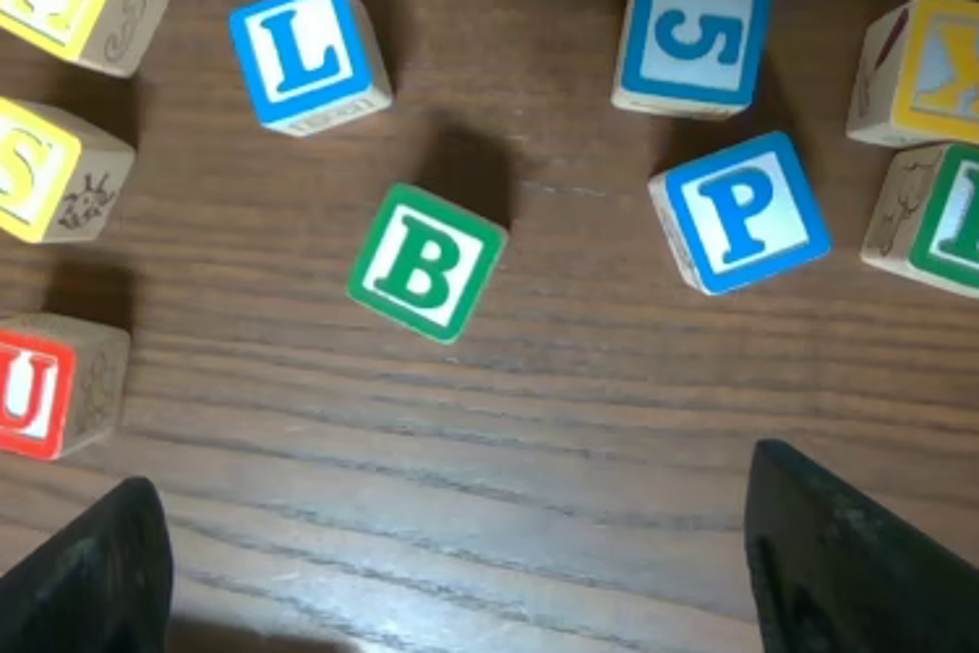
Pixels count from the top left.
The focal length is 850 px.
From the camera's view, to reach the yellow-faced cube at (956,56), which way must the yellow cube at (40,173) travel horizontally? Return JSON.
=> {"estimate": "right"}
If the yellow cube at (40,173) were slid to the yellow-faced cube at (956,56), which way would it move in the image, down or up? Return JSON.
=> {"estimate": "up"}
